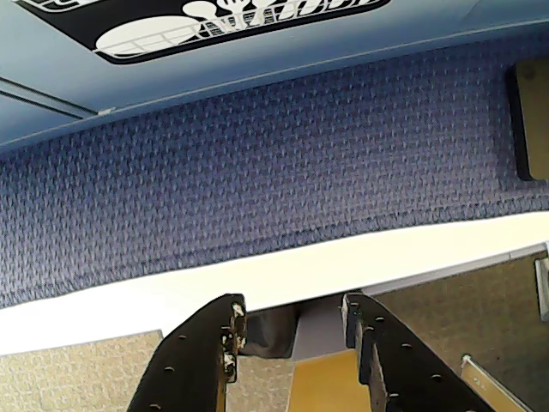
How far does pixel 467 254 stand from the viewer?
0.343m

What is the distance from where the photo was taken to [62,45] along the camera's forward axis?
0.209 meters

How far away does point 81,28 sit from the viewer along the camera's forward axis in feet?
0.650

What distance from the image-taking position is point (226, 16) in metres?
0.216

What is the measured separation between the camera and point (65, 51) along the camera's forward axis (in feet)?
0.710

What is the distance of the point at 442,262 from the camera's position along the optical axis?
13.53 inches

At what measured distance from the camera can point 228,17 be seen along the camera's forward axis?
21.7cm

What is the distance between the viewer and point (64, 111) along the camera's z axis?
0.977 ft

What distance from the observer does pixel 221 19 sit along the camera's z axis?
0.218 m
